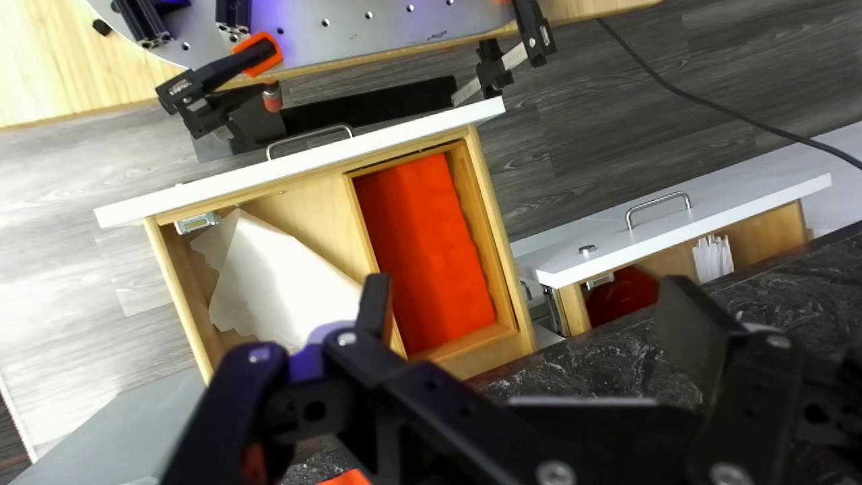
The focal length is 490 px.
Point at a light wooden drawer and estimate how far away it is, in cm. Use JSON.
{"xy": [294, 190], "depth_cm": 61.5}
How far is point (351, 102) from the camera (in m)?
1.27
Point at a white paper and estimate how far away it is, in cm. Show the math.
Pixel: (285, 294)
Opposite edges: (243, 335), (295, 239)
Size in the image = √((295 − 243)² + (335 − 239)²) = 109 px
True size ≈ 13.5 cm
Depth = focal length × true size / size in the image = 490 × 13.5 / 109 = 60.7 cm
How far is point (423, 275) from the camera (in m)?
0.66
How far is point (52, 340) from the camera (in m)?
1.22
